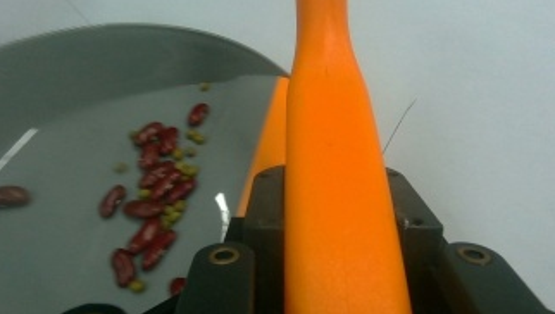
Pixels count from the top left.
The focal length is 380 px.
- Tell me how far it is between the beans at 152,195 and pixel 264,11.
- ~14.3 centimetres
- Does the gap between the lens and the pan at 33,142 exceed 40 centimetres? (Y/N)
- N
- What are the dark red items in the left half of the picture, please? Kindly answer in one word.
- Beans
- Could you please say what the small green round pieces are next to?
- The small green round pieces are next to the dark red beans.
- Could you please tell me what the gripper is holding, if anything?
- The gripper is holding an orange tool by its handle.
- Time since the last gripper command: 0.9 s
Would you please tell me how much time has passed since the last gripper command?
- It has been 0.9 s since the last gripper command.
